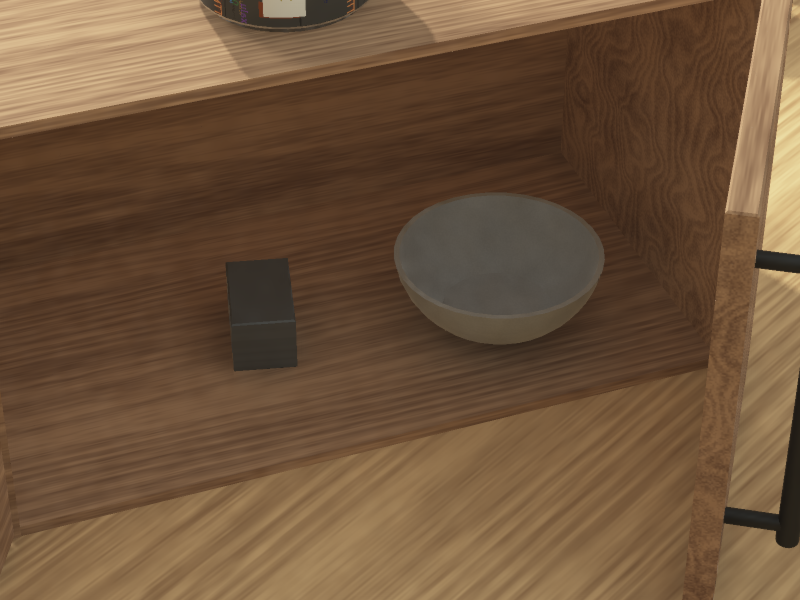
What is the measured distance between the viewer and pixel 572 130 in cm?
130.4

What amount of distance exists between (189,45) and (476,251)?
288mm

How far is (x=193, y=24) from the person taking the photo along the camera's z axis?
100.6cm

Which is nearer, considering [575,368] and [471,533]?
[471,533]

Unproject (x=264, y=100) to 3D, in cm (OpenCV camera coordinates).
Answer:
(-7.5, -11.1, 123.3)

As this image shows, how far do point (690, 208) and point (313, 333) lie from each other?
0.21 m

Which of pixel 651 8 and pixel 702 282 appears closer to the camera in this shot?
pixel 651 8

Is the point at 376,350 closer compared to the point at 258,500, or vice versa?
the point at 258,500

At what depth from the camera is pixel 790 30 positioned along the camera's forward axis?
145.3 centimetres

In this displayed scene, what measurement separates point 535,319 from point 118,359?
0.731 ft

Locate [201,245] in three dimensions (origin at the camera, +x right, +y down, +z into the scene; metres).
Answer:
(-0.113, -0.031, 1.256)

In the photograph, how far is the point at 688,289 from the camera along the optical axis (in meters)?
1.19

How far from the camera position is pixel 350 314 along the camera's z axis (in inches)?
47.50

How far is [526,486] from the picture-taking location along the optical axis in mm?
1107

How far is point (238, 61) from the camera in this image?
98.1cm

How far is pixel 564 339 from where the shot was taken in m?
1.19

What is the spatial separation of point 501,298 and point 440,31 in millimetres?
245
